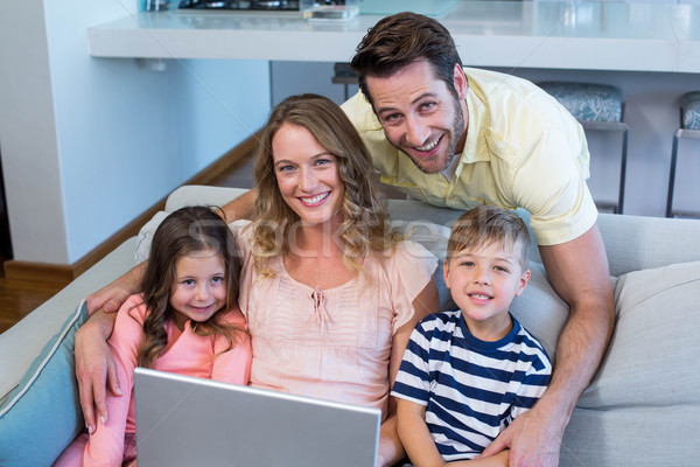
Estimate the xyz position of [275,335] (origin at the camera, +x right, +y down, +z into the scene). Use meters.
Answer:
(-0.15, 0.21, 1.51)

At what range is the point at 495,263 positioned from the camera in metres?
1.38

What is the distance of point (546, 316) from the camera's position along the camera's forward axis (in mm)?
1490

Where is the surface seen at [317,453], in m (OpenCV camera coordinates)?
(-0.05, 0.31, 1.06)

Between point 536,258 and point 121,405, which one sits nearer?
point 121,405

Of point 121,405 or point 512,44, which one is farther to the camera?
point 512,44

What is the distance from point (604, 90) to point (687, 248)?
1.28 metres

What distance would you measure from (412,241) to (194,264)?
0.46m

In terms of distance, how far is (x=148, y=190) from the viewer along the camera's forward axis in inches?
135

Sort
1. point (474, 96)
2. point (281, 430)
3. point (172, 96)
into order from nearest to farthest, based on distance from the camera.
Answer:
point (281, 430) → point (474, 96) → point (172, 96)

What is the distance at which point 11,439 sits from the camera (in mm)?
1266

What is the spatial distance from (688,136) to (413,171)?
4.63ft

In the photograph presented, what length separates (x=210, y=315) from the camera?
1.56 meters

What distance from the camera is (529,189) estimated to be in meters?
1.52

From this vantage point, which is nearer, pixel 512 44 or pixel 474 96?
pixel 474 96

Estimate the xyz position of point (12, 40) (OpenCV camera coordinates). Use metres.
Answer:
(-1.16, -0.67, 2.57)

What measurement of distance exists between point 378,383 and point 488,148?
1.84 feet

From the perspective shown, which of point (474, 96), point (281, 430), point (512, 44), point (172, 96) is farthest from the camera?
point (172, 96)

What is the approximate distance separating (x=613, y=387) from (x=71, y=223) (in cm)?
214

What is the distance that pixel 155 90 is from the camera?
3.38m

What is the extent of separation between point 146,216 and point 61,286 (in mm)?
644

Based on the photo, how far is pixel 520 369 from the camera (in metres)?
1.36

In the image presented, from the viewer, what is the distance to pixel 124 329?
150 centimetres
